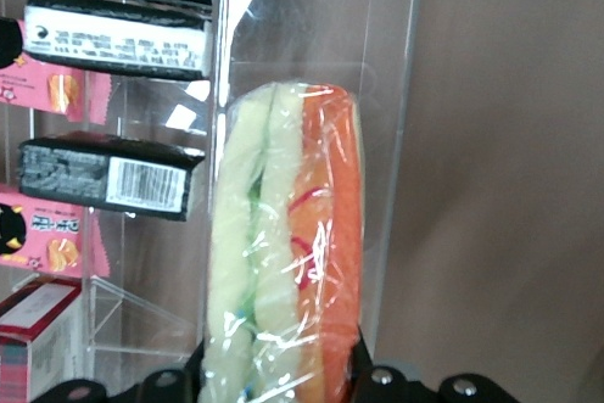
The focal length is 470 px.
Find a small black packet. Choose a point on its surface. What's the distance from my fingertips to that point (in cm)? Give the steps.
Where the fingertips would meet: pixel (290, 334), depth ≈ 15.5 cm
Small black packet: pixel (104, 172), depth ≈ 19.6 cm
Forward = object depth - fingertip depth = 19.6 - 15.5 = 4.1 cm
Right of the fingertips ≈ -8.1 cm
Down from the fingertips ≈ -5.4 cm
Total distance = √(forward² + right² + down²) = √(4.1² + (-8.1)² + (-5.4)²) = 10.6 cm
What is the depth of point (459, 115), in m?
0.333
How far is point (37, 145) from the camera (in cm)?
19.4
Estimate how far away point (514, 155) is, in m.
0.338
